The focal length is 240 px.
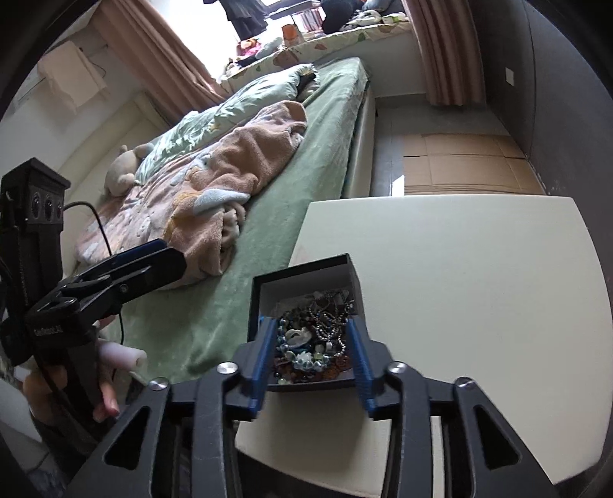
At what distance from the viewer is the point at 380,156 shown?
3.564 feet

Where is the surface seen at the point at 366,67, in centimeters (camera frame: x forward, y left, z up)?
(106.4, -34.9, 122.8)

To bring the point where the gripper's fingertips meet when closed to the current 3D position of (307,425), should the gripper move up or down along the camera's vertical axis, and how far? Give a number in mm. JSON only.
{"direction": "down", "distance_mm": 123}

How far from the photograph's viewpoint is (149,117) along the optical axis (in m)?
1.59

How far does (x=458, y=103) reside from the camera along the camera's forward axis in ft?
3.35

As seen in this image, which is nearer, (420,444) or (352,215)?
(420,444)

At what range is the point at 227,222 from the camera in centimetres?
37.1

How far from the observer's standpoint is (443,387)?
2.52 inches

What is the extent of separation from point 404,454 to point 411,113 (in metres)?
1.70

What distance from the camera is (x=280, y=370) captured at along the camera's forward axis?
0.21 m

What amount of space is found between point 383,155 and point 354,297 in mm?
1120

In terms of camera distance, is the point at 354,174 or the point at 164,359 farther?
the point at 354,174

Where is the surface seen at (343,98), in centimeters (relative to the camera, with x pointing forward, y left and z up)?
(64.4, -11.1, 55.3)

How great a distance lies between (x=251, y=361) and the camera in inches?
3.26

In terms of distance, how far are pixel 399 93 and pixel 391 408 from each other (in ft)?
5.99

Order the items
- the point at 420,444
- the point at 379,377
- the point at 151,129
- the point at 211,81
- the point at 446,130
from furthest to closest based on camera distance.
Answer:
the point at 151,129
the point at 211,81
the point at 446,130
the point at 379,377
the point at 420,444

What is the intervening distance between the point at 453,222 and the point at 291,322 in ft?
0.74

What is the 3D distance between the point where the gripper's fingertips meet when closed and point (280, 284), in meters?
0.13

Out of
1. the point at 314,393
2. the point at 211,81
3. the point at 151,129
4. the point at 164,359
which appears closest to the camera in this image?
the point at 314,393

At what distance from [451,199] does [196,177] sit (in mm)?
486

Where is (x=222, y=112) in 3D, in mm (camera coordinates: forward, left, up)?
(762, 353, 607)

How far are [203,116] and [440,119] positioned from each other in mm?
1361

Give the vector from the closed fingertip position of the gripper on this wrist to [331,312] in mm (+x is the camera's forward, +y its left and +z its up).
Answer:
(99, -20, -12)

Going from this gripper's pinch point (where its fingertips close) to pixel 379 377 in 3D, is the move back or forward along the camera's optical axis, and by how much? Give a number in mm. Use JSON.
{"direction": "back", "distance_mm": 56}

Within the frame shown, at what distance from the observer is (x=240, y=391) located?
69 mm

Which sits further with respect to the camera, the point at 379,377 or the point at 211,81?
the point at 211,81

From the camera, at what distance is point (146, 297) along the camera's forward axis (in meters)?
0.43
